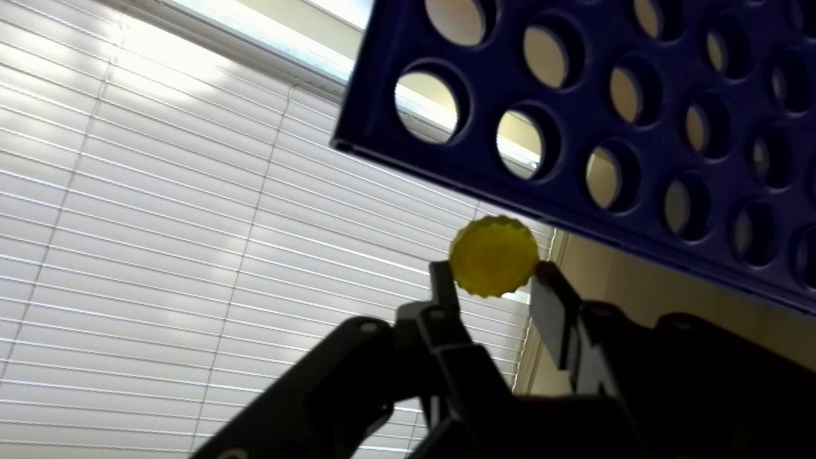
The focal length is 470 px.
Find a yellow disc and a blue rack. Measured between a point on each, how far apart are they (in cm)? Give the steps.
Yellow disc: at (494, 249), depth ≈ 16.0 cm
Blue rack: at (752, 94), depth ≈ 17.4 cm
Difference in the image plane ≈ 11.4 cm
Depth difference = 17.4 − 16.0 = 1.4 cm
Straight-line distance = √(difference in the image plane² + depth difference²) = √(11.4² + 1.4²) = 11.5 cm
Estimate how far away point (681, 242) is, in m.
0.17
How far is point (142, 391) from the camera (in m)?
0.56
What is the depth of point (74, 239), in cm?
52.6
